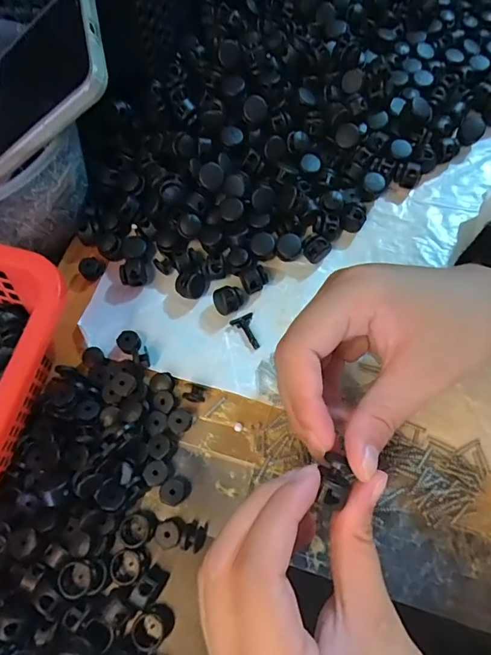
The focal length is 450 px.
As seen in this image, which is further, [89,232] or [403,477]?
[89,232]

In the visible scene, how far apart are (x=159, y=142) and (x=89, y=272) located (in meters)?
0.097

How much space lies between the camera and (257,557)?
0.153m

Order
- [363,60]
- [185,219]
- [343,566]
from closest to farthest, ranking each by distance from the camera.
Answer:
[343,566], [185,219], [363,60]

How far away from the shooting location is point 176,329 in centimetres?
28.7

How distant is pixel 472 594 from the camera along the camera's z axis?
9.00 inches

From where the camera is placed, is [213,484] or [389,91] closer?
[213,484]

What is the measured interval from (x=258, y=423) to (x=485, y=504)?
0.130 metres

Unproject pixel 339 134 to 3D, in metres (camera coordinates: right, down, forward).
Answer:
(0.064, -0.131, 0.305)

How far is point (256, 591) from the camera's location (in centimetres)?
14.7

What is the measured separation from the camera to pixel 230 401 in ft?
0.880

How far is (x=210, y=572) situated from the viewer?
164 millimetres

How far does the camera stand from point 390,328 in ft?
0.629

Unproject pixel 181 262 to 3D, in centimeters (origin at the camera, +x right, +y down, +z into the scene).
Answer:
(-4.1, -4.1, 28.8)

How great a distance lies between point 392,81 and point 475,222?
0.120m

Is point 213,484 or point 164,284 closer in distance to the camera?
point 213,484

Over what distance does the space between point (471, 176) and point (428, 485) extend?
0.215 meters

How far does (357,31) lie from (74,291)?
280 millimetres

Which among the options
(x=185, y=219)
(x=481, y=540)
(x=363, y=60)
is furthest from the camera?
(x=363, y=60)

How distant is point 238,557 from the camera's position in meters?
0.155

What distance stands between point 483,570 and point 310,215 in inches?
8.83

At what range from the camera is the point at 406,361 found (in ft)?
0.622

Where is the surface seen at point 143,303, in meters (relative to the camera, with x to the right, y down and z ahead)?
(-0.067, -0.016, 0.296)
